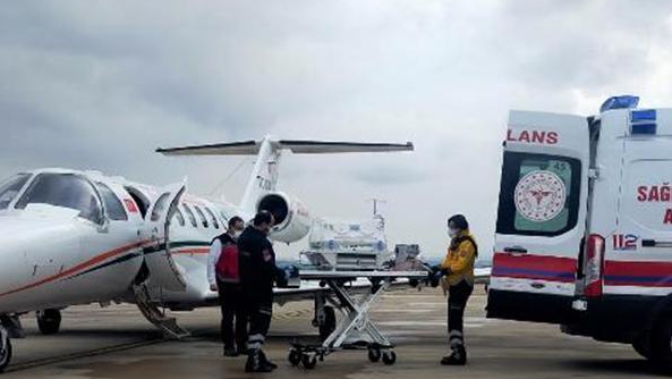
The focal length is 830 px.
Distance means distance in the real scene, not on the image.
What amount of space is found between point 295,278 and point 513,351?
3.98 m

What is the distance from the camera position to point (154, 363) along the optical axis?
10.5 meters

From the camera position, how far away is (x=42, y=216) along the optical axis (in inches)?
387

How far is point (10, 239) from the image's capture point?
8.75 meters

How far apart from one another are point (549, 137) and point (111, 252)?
5.89 m

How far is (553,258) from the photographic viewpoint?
9620 millimetres

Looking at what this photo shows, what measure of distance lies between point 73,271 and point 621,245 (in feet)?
21.5

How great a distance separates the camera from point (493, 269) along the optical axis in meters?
9.70

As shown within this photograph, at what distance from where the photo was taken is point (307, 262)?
3047 cm

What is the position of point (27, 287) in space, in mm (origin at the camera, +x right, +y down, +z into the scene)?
(-3424, 1089, 9133)

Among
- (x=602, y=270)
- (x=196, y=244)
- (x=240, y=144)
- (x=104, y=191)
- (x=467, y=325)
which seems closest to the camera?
(x=602, y=270)

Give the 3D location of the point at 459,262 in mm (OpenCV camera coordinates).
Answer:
(1569, 929, 10474)

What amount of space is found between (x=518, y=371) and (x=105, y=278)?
5536 millimetres

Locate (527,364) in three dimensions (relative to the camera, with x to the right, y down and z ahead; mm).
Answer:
(2442, 2233, 10491)

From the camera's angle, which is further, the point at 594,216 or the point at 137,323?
the point at 137,323

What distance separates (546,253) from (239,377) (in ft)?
12.5

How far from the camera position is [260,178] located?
71.0 feet

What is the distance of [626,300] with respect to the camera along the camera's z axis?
943 cm

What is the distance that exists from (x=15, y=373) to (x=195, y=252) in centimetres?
533

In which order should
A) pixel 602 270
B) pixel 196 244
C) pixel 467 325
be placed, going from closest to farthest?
pixel 602 270 < pixel 196 244 < pixel 467 325

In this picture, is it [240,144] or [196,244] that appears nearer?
[196,244]

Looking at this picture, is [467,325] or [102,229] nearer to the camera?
[102,229]

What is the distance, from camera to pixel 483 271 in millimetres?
13032
